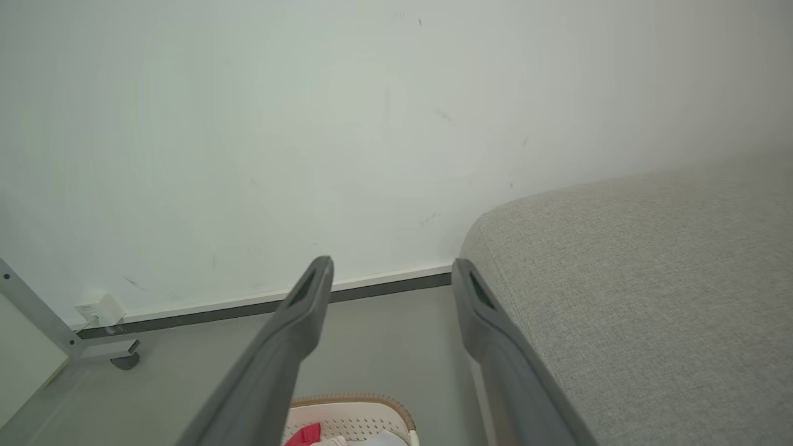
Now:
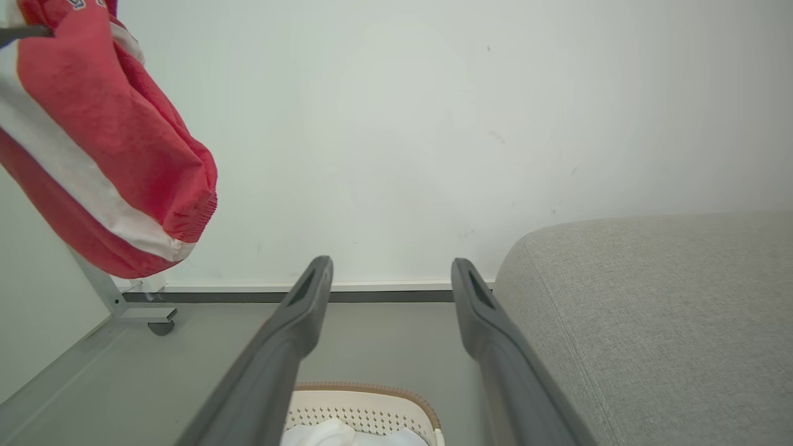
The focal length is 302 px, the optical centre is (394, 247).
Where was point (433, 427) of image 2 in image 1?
[408, 429]
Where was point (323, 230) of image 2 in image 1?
[278, 235]
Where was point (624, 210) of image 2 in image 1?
[579, 174]
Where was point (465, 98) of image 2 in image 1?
[403, 78]
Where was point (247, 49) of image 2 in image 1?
[158, 52]
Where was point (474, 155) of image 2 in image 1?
[422, 137]
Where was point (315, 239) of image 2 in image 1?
[272, 246]
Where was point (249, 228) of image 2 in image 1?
[199, 244]
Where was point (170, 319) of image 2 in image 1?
[132, 352]
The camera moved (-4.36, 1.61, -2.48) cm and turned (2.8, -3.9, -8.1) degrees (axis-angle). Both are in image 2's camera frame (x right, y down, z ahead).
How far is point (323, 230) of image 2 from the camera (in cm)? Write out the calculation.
Match in image 1: (278, 235)
Lens distortion: small
Without the rotation = (278, 235) rotated by (-2.8, 3.9, 8.1) degrees = (303, 235)
Disparity in x = 303 − 323 = -20 px
Pixels from centre = 303 − 394 = -91 px
Depth = (focal length × move right − pixels from centre × move ahead) / disparity = (302 × (-4.36) − (-91) × (-2.48)) / (-20) = (-1316.72 − 225.68) / (-20) = -1542.4 / (-20) = 77.1 cm
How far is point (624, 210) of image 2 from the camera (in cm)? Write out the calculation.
Match in image 1: (579, 174)
Lens distortion: small
Without the rotation = (579, 174) rotated by (-2.8, 3.9, 8.1) degrees = (615, 216)
Disparity in x = 615 − 624 = -9 px, too small to triangulate
Depth by eye ≈ 65.1 cm
